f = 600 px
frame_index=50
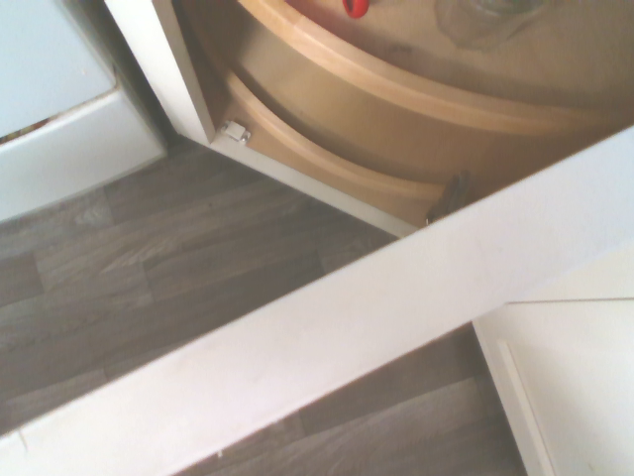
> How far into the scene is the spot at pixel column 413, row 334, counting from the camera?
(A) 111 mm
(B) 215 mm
A
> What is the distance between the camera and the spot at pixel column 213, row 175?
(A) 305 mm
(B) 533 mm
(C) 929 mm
C
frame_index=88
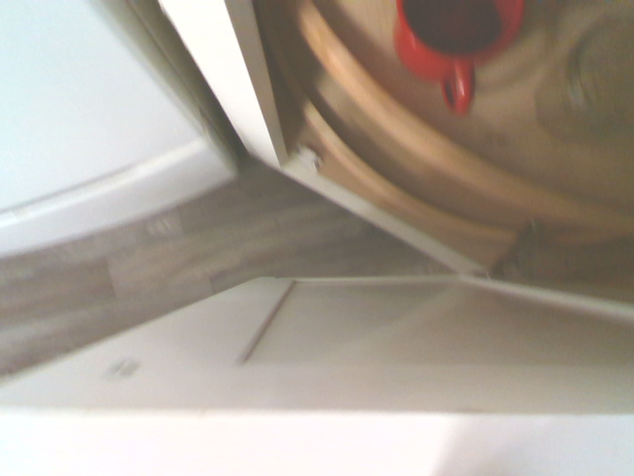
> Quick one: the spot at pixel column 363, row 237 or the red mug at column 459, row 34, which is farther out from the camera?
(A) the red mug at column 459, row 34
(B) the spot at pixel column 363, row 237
B
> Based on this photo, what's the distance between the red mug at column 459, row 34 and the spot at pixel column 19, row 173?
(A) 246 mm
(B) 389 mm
B
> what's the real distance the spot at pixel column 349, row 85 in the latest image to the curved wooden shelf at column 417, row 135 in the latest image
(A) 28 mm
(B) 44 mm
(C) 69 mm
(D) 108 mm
C
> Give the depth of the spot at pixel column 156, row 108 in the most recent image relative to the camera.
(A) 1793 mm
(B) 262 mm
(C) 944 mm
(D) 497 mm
D
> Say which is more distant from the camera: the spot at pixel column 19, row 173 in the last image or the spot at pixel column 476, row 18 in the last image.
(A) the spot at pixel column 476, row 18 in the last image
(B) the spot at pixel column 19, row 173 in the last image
B
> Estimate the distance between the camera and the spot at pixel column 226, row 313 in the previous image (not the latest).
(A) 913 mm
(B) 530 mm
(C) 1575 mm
A
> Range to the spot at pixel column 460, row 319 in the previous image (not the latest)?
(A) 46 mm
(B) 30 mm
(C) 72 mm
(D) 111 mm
D
